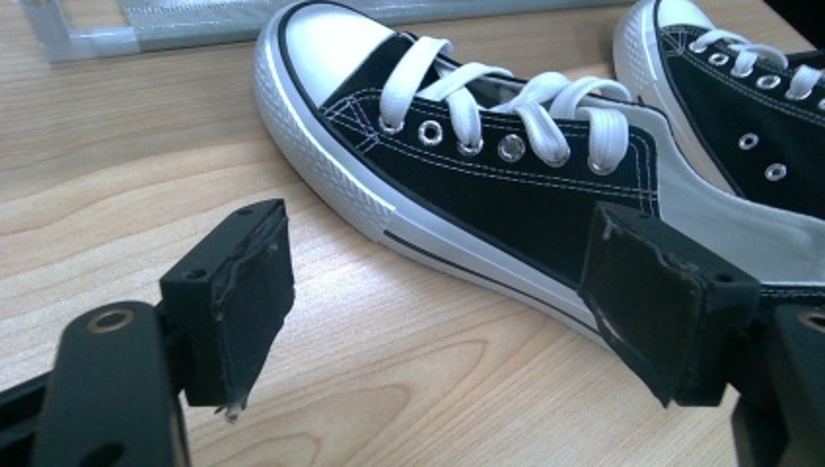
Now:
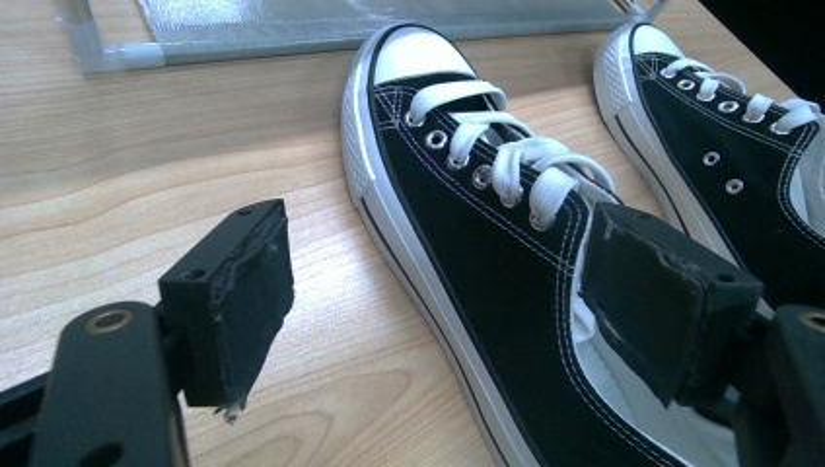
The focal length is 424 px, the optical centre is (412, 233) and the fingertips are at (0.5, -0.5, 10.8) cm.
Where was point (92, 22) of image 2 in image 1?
[52, 4]
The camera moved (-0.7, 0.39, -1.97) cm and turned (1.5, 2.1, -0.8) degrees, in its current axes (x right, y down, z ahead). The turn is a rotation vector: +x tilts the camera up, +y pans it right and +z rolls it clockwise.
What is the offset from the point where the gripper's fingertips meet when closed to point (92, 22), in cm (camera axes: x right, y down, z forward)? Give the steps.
Same point in image 1: (52, 4)
Lens distortion: small
Without the rotation = (52, 4) rotated by (-1.5, -2.1, 0.8) degrees = (33, 6)
Disparity in x = 33 - 92 = -59 px
Pixels from centre = 33 - 412 = -379 px
Depth = (focal length × move right - pixels from centre × move ahead) / disparity = (424 × (-0.7) - (-379) × (-1.97)) / (-59) = (-296.8 - 746.63) / (-59) = -1043.43 / (-59) = 17.7 cm
Right of the camera ≈ -13.6 cm
Down from the camera ≈ -9.0 cm
Offset = (right, down, depth) - fingertips = (-13.6, -9.0, 17.7) - (0.5, -0.5, 10.8) = (-14.1, -8.5, 6.9) cm
Would closing now pinch that exact spot? no
